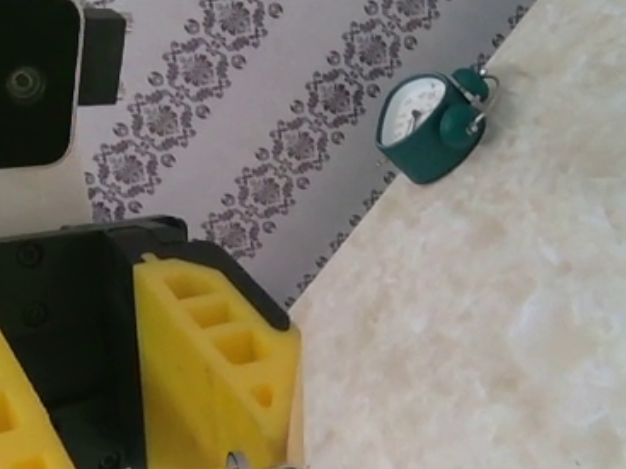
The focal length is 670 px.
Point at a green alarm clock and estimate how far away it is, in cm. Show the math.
Position in the image: (434, 111)
Opposite edges: (391, 161), (484, 68)
Size in the image = √((484 - 391)² + (161 - 68)²) = 132 px
Physical size ≈ 11.0 cm
Depth = focal length · physical size / size in the image = 670 · 11.0 / 132 = 55.8 cm
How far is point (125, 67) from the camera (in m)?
0.636
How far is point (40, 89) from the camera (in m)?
0.157
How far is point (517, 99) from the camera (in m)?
0.560
